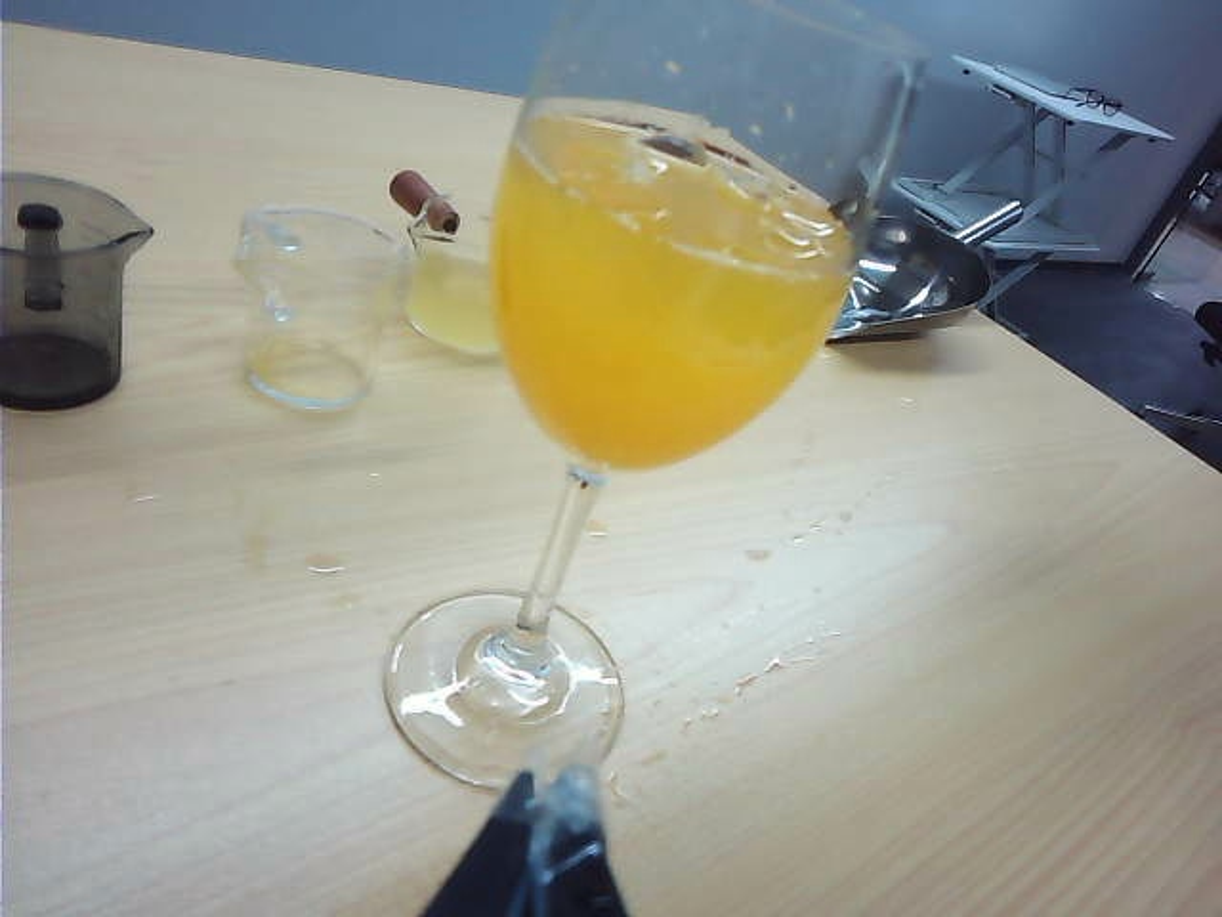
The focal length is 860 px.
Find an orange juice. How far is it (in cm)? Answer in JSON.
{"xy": [673, 285], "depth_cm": 15.9}
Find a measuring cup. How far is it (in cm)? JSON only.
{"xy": [329, 276], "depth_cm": 42.1}
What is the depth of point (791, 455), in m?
0.438
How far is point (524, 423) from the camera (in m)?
0.384
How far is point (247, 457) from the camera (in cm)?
31.2
